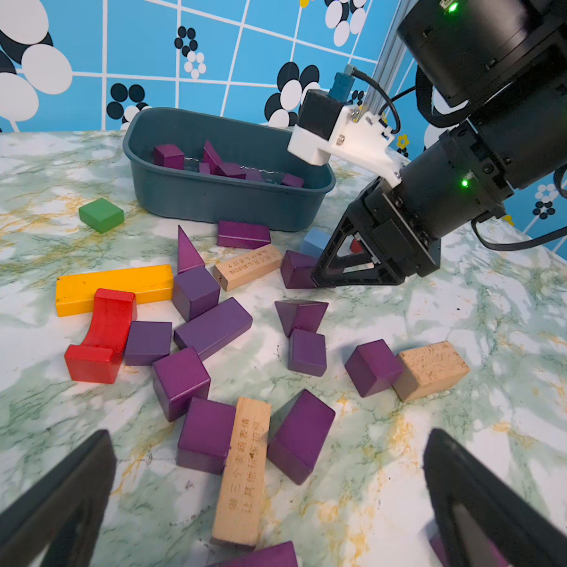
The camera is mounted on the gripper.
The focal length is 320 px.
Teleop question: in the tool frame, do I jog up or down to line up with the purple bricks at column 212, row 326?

down

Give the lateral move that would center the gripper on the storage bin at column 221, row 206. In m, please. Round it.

left by 0.05 m

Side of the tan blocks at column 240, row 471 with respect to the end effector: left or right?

left

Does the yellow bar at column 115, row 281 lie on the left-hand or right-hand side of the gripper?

left

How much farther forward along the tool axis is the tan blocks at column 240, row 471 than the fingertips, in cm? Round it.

6 cm

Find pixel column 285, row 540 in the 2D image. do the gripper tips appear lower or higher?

higher

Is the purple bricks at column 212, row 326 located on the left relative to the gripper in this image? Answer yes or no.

yes

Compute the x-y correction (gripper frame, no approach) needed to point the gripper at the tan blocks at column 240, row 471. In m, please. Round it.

left by 0.01 m, then down by 0.10 m

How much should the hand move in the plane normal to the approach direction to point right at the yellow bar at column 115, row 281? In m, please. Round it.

left by 0.13 m, then down by 0.05 m

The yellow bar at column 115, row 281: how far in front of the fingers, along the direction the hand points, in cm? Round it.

17 cm

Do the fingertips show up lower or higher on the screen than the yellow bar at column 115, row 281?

lower

